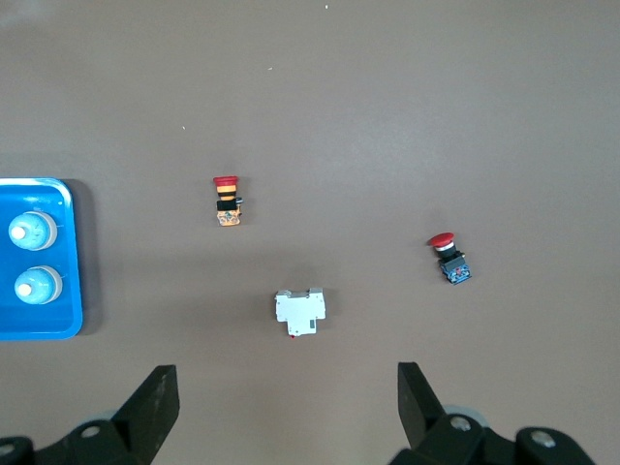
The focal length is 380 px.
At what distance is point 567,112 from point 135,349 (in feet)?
2.658

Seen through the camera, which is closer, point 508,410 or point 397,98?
point 397,98

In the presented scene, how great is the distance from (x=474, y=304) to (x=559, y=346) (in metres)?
0.164

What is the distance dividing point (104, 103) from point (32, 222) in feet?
0.719

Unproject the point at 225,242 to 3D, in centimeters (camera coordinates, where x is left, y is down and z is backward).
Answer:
(14.4, 1.4, -62.0)

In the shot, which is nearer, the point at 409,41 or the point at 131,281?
the point at 409,41

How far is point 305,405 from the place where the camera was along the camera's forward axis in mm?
649

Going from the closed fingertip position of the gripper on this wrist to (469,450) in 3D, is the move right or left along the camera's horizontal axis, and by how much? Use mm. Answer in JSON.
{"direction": "right", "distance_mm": 50}

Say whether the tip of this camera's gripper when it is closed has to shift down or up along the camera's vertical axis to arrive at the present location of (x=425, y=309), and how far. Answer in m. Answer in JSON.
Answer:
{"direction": "down", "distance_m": 0.066}

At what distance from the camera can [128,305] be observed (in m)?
0.635

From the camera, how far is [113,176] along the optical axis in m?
0.611

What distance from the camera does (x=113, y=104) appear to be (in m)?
0.598

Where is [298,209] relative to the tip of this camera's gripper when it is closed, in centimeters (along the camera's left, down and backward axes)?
(1.1, -9.9, -44.7)

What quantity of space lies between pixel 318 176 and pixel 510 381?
0.477 metres

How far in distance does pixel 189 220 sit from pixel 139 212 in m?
0.083

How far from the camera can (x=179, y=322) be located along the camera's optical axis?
0.636 meters

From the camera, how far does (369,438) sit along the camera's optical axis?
65.3cm

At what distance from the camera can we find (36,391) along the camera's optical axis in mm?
655

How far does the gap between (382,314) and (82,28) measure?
2.181ft

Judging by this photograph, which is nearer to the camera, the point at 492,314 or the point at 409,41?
the point at 409,41

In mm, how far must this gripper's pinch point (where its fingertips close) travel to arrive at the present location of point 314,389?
525

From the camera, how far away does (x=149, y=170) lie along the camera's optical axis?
0.609 metres

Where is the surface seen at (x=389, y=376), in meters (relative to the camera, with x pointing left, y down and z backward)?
(-0.133, 0.244, -0.640)

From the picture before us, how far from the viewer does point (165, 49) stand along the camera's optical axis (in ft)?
1.925

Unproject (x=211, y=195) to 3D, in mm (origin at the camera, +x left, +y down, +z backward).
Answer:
(164, -63, -611)
